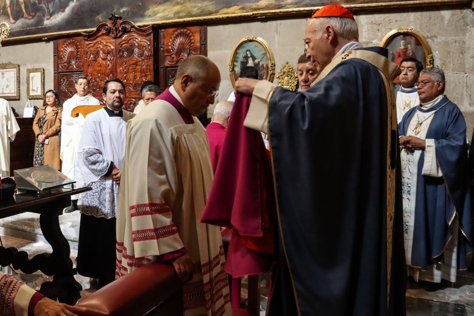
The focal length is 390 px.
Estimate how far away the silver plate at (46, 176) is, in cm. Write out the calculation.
Edges: (31, 174), (58, 178)
True size ≈ 23.4 cm
Size in the image = √((58 - 31)² + (178 - 174)²) = 27 px
Depth = focal length · true size / size in the image = 390 · 23.4 / 27 = 338.0 cm
